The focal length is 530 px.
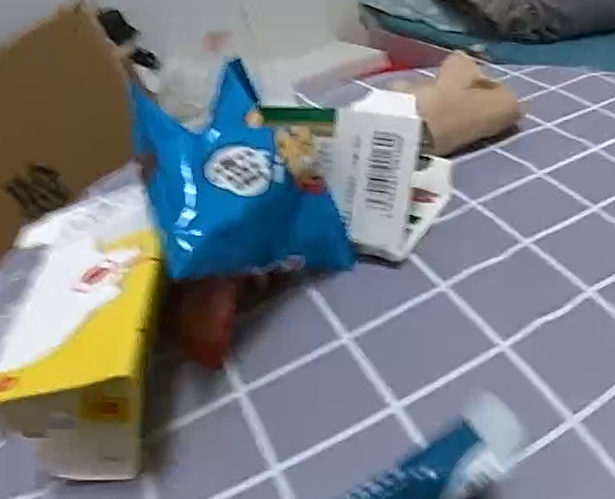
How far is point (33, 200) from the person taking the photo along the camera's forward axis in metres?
0.874

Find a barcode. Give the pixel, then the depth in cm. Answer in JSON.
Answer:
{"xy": [383, 174], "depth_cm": 18.8}

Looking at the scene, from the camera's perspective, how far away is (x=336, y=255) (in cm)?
19.2

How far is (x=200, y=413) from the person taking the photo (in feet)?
0.520

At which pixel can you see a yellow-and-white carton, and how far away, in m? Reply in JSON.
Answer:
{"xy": [84, 329], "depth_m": 0.131}

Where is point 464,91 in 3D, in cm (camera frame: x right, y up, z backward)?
(7.5, 7.9, -24.2)

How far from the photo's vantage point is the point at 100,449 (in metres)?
0.136

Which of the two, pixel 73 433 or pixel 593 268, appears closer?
pixel 73 433

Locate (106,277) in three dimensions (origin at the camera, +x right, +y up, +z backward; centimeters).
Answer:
(-5.8, -0.6, -14.6)

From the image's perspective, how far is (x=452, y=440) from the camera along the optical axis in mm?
106

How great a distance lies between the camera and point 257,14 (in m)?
1.548

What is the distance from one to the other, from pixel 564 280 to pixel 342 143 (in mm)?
91

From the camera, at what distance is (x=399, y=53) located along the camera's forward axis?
158.8 cm

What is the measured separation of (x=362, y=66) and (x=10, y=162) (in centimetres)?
96.7

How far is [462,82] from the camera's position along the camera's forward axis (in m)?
0.245

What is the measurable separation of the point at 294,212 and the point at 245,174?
0.023 meters

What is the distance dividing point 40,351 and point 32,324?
0.016m

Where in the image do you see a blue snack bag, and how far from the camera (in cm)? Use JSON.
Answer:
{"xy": [239, 202], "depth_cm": 15.0}

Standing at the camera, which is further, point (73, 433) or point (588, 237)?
point (588, 237)

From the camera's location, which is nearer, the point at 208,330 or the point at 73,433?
the point at 73,433
